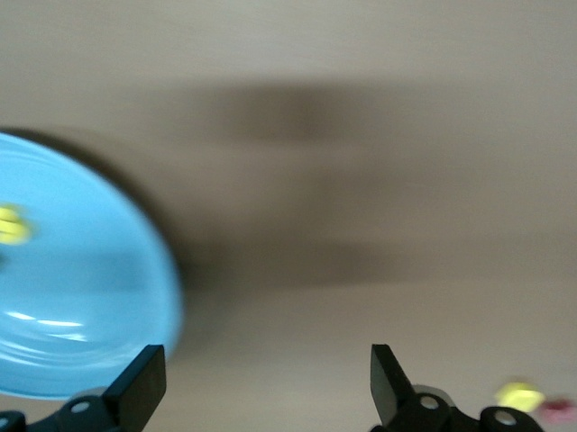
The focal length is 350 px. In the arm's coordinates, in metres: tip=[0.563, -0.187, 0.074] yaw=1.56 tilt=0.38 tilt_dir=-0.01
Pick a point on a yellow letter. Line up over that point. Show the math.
Yellow letter: pixel (10, 225)
Where the gripper would land: (275, 259)
Offset right in the image ~ -0.162 m
Offset up in the image ~ 0.033 m
Image right, in the arm's axes = (cos(yaw), sin(yaw)) = (cos(1.56), sin(1.56)) = (0.011, 1.000)
Image up, in the arm's axes = (-sin(yaw), cos(yaw)) = (-1.000, 0.011)
Move = offset right * image right + offset up * image up = -0.162 * (0.011, 1.000) + 0.033 * (-1.000, 0.011) = (-0.035, -0.162) m
New position = tip + move = (0.563, -0.187) + (-0.035, -0.162) = (0.528, -0.349) m
Distance to move = sqrt((-0.035)**2 + (-0.162)**2) = 0.166 m
Lined up to begin with (within 0.02 m)? 0.166 >= 0.02, so no
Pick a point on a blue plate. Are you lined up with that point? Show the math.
Blue plate: pixel (82, 306)
Where the gripper would land: (275, 259)
Offset right in the image ~ -0.136 m
Offset up in the image ~ -0.030 m
Image right, in the arm's axes = (cos(yaw), sin(yaw)) = (cos(1.56), sin(1.56)) = (0.011, 1.000)
Image up, in the arm's axes = (-sin(yaw), cos(yaw)) = (-1.000, 0.011)
Move = offset right * image right + offset up * image up = -0.136 * (0.011, 1.000) + (-0.030) * (-1.000, 0.011) = (0.029, -0.136) m
New position = tip + move = (0.563, -0.187) + (0.029, -0.136) = (0.592, -0.323) m
Distance to move = sqrt(0.029**2 + (-0.136)**2) = 0.139 m
Lined up (within 0.02 m)? 0.139 >= 0.02, so no
